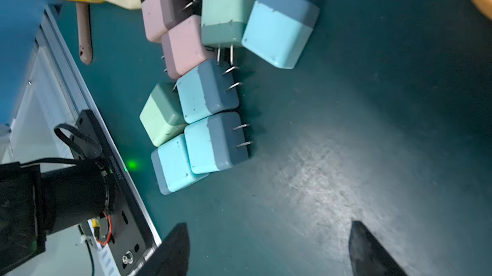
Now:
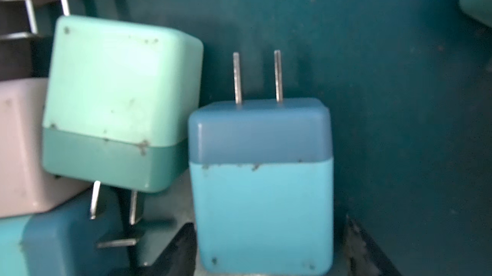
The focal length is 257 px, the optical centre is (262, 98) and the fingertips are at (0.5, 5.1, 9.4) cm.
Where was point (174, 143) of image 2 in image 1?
[242, 20]
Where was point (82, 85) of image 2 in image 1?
[211, 7]
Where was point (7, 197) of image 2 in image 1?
[192, 56]
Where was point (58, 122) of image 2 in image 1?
[205, 23]
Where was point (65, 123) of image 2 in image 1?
[207, 22]
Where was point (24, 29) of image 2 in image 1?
[191, 1]
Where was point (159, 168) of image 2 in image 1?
[237, 30]
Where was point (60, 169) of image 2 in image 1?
[207, 41]
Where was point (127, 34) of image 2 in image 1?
out of view
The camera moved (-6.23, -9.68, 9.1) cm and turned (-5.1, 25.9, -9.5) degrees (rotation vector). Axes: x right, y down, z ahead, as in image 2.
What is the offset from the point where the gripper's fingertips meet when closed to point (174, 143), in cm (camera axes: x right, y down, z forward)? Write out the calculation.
Match in image 1: (242, 20)
Lens distortion: small, but non-square pixels can throw off triangulation
Depth ≈ 7.9 cm
Right of the camera = (x - centre x) × depth / focal length = (174 - 262) × 7.9 / 257 = -2.7 cm
Down from the camera = (y - centre y) × depth / focal length = (143 - 98) × 7.9 / 257 = 1.4 cm
Offset = (right, down, depth) - fingertips = (-2.7, 1.4, 7.9) - (0.5, 5.1, 9.4) = (-3.2, -3.7, -1.5) cm
Between the fingers? no
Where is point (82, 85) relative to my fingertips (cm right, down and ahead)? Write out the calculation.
Match in image 1: (211, 7)
Lens distortion: small, but non-square pixels can throw off triangulation
Depth ≈ 7.6 cm
Right of the camera = (x - centre x) × depth / focal length = (82 - 262) × 7.6 / 257 = -5.3 cm
Down from the camera = (y - centre y) × depth / focal length = (85 - 98) × 7.6 / 257 = -0.4 cm
Offset = (right, down, depth) - fingertips = (-5.3, -0.4, 7.6) - (0.5, 5.1, 9.4) = (-5.8, -5.5, -1.8) cm
Between the fingers? no
